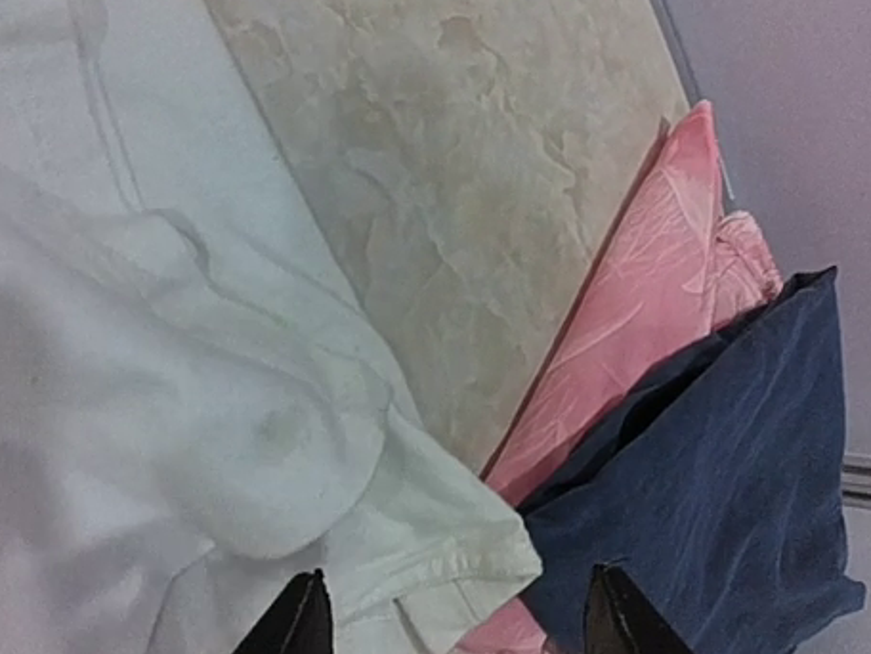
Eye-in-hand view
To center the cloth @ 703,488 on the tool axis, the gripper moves 10.2 cm right and 9.5 cm down.
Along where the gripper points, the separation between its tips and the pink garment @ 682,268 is 18.2 cm.
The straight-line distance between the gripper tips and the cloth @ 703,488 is 18.3 cm.
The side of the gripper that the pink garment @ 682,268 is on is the right.
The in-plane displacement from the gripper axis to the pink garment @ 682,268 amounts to 10.1 cm right and 2.7 cm down.
